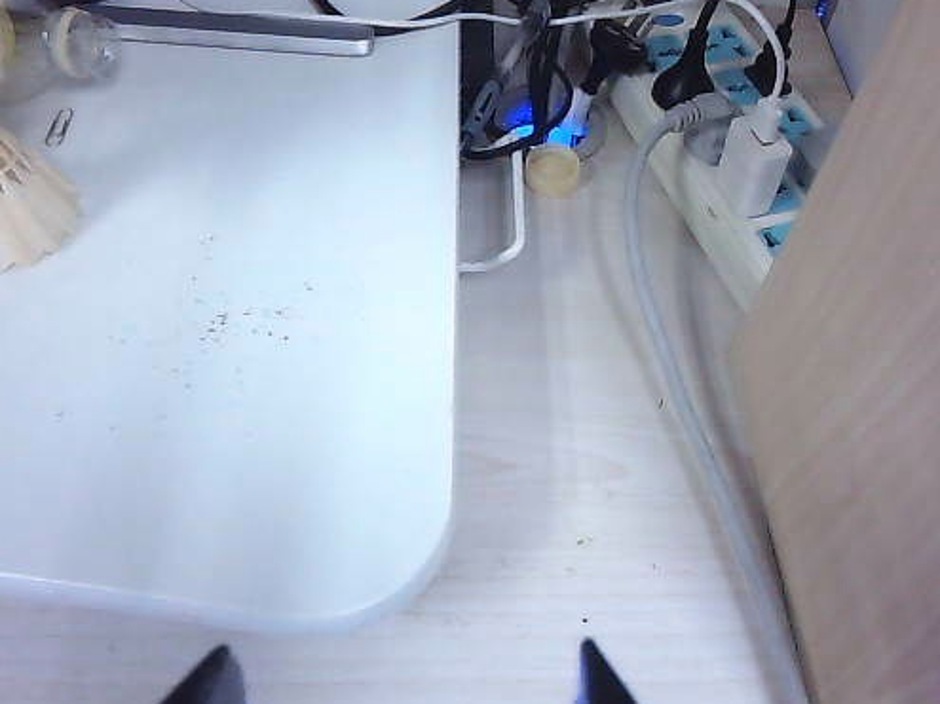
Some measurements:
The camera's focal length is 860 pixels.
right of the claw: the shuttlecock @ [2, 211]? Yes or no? no
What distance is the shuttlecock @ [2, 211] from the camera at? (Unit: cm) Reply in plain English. 34.4 cm from the camera.
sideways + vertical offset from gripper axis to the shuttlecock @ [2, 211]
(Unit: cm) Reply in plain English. The gripper should go 19.2 cm to the left and 6.2 cm down.
